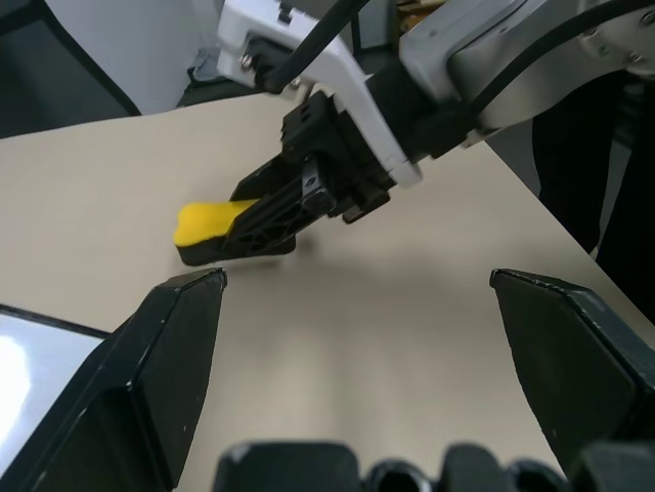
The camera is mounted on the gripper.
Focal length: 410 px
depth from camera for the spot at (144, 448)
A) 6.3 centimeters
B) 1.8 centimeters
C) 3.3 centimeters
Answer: A) 6.3 centimeters
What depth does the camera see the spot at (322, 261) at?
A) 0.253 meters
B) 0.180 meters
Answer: A) 0.253 meters
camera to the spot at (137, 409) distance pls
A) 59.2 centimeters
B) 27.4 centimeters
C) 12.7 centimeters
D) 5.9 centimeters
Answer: D) 5.9 centimeters
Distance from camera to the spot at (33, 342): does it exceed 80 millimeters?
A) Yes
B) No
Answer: A) Yes
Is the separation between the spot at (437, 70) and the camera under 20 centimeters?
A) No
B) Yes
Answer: B) Yes
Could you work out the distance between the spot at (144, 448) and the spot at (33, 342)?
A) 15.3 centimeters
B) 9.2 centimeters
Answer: A) 15.3 centimeters
